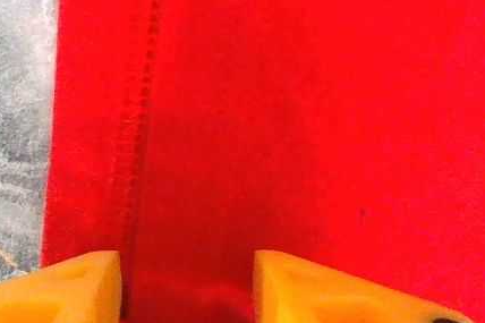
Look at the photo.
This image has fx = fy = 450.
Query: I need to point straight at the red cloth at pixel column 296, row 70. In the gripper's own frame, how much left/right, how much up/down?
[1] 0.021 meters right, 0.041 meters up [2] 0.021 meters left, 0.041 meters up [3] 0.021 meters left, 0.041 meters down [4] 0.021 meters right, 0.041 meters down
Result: 1
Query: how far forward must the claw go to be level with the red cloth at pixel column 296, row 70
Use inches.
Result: 0.5 inches.
